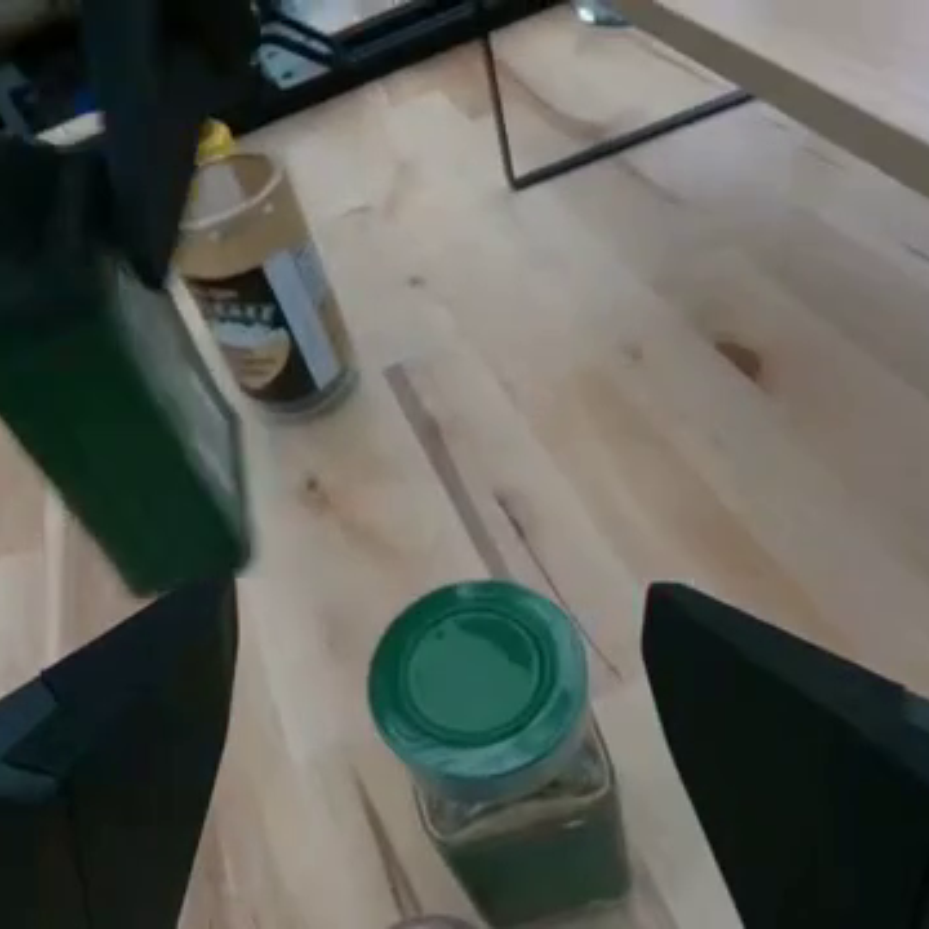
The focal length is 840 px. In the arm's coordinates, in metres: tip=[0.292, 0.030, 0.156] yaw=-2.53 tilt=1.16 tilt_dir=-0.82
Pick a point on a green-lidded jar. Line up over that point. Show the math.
Green-lidded jar: at (494, 736)
Where the gripper would land: (545, 829)
Gap right in the image ~ -0.005 m
Gap up in the image ~ 0.012 m
Image right, in the arm's axes = (cos(yaw), sin(yaw)) = (cos(-2.53), sin(-2.53)) = (-0.819, -0.574)
Image up, in the arm's axes = (-sin(yaw), cos(yaw)) = (0.574, -0.819)
Move = gap right * image right + gap up * image up = -0.005 * (-0.819, -0.574) + 0.012 * (0.574, -0.819) = (0.011, -0.007) m
Target = tip + move = (0.292, 0.030) + (0.011, -0.007) = (0.303, 0.023) m
Length of the move = sqrt(0.011**2 + (-0.007)**2) = 0.013 m
Lined up before moving (within 0.02 m)? 0.013 < 0.02, so yes
